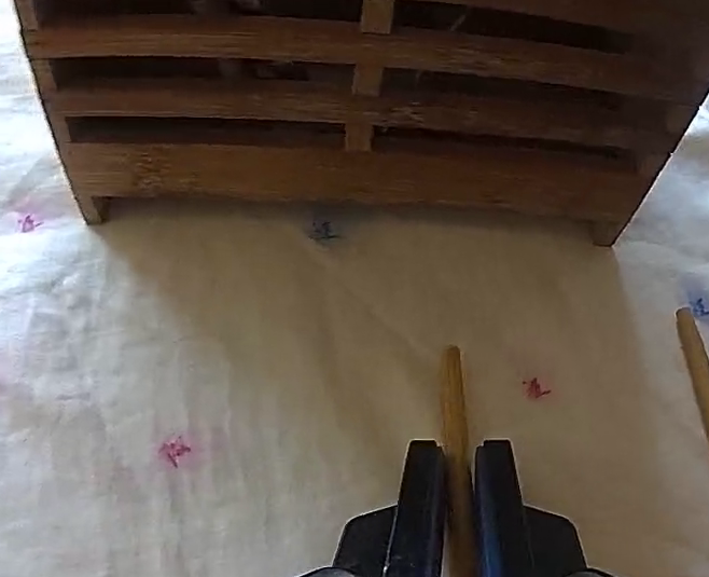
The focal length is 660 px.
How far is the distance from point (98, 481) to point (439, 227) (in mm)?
99

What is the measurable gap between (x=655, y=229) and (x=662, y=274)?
0.02 meters

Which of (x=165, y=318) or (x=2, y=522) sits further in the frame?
(x=165, y=318)

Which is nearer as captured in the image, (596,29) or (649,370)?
(596,29)

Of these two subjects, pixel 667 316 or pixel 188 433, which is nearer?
pixel 188 433

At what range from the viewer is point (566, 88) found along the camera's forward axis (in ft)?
0.42

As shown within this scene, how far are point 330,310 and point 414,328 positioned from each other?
1.9cm

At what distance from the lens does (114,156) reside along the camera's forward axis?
140 millimetres

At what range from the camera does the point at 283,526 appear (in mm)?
121

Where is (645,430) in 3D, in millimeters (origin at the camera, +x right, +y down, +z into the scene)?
(65, 32, 138)

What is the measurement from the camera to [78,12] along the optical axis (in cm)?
11.1

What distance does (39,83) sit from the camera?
4.83 inches

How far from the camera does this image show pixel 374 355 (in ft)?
0.47

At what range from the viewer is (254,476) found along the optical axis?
126mm

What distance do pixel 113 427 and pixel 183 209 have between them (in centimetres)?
5.7

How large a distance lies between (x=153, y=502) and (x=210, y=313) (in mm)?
44

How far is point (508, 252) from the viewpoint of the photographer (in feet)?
0.53

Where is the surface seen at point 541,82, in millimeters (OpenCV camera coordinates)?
(38, -43, 129)

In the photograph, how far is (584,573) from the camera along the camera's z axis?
78mm

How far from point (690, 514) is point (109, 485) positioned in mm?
123

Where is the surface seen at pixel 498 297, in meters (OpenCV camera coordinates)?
(0.034, 0.002, 0.155)
